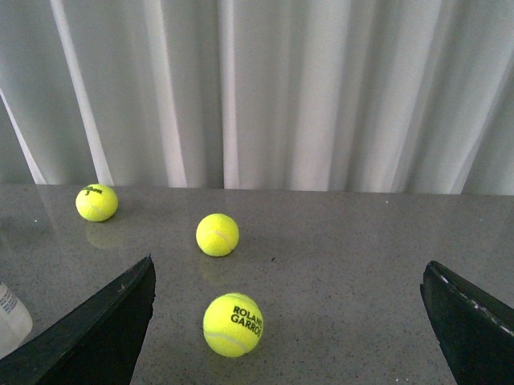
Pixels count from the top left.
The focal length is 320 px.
Tell me if the ball seen at (233,318) would slide into a 4 cm opening without touching the sides. (Y/N)
N

